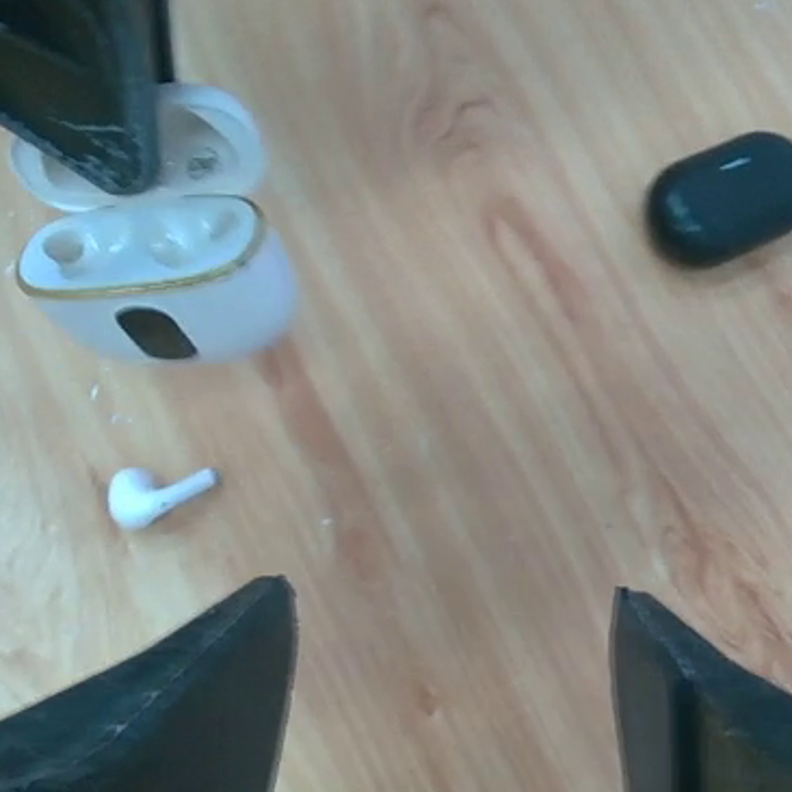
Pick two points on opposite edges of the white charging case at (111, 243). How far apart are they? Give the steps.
Physical size ≈ 5.1 cm
Edge pixels: (16, 267), (257, 207)
Apparent size = √((257 - 16)² + (267 - 207)²) = 248 px
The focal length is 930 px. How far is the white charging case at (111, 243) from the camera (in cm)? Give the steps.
Depth = focal length × physical size / apparent size = 930 × 5.1 / 248 = 19.1 cm
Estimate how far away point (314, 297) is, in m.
0.31
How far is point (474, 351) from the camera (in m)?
0.31
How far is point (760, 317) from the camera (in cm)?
33.7
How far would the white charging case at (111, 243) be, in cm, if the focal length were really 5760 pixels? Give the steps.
Depth = focal length × physical size / apparent size = 5760 × 5.1 / 248 = 118.5 cm
